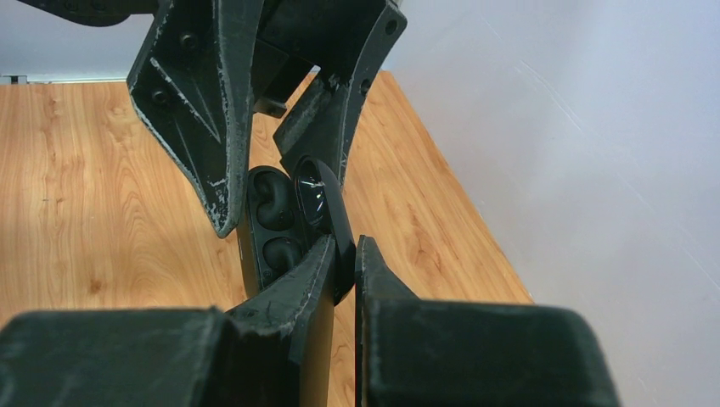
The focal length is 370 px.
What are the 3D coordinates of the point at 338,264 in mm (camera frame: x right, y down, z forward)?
(-5, 19, 110)

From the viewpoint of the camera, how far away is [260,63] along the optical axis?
7.14 inches

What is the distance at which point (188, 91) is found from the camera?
15.3cm

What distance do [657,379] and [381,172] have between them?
47.8 centimetres

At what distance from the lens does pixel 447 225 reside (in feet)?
2.07

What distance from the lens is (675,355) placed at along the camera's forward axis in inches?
17.21

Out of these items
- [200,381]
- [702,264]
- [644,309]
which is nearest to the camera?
[200,381]

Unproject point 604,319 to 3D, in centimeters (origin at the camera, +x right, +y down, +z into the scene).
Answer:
(34.7, 16.5, 50.3)

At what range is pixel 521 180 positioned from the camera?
1.898 ft

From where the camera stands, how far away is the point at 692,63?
14.74 inches

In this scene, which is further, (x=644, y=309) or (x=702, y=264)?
(x=644, y=309)

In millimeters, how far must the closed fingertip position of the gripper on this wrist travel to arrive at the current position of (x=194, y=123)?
82

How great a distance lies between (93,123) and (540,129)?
66.1 cm

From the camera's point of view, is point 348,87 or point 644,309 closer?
point 348,87

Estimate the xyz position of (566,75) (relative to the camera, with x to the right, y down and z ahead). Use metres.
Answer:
(0.282, -0.170, 0.485)

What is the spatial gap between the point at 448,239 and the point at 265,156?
335 mm

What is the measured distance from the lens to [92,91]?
0.57 meters

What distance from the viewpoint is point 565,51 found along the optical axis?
1.577ft

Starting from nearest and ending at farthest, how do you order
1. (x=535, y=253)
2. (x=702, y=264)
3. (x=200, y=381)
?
(x=200, y=381), (x=702, y=264), (x=535, y=253)

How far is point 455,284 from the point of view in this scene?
22.50 inches

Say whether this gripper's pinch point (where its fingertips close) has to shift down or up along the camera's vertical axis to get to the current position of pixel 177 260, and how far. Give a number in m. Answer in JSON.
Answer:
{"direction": "down", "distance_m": 0.058}

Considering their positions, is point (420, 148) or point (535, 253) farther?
point (420, 148)

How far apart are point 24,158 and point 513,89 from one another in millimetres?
696

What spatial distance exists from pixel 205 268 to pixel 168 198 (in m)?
0.12

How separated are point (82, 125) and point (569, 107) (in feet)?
2.27

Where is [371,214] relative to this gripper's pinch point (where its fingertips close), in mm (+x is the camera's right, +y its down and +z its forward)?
(31, 4, 447)

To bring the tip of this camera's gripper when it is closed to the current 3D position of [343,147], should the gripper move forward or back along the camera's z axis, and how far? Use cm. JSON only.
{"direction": "forward", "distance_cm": 3.6}
